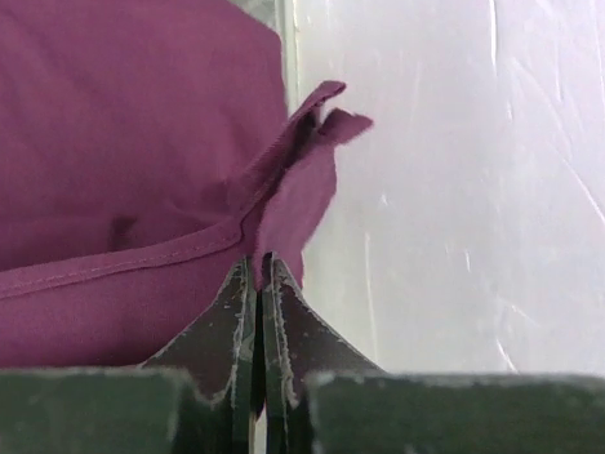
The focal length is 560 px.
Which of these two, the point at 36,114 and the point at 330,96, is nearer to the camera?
the point at 330,96

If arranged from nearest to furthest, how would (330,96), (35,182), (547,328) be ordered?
(330,96)
(547,328)
(35,182)

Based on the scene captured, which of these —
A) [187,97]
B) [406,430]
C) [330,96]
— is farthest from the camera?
[187,97]

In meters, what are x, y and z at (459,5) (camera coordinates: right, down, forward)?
(0.095, -0.135, 0.340)

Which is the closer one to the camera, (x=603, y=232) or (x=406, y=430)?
(x=406, y=430)

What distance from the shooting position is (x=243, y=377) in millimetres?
76

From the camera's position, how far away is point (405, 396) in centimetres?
3.4

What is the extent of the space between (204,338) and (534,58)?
0.27 metres

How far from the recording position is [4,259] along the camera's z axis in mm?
313

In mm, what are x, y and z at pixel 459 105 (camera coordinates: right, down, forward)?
(95, -74, 344)

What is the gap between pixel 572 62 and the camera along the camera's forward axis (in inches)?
11.19

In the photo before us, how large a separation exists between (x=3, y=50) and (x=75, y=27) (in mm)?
49

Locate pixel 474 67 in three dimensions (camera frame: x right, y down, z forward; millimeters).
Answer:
(101, -95, 333)

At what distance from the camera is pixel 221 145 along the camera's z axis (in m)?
0.40

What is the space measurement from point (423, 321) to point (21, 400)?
355 millimetres

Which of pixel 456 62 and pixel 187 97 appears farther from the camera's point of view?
pixel 187 97

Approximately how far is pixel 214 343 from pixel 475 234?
27.4cm

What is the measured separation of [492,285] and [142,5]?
0.967ft

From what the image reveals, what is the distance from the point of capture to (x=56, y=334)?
0.22 m

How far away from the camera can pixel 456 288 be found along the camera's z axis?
0.35 metres

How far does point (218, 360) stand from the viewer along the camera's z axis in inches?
3.20

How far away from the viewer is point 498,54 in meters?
0.32

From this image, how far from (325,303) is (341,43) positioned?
20.8 centimetres
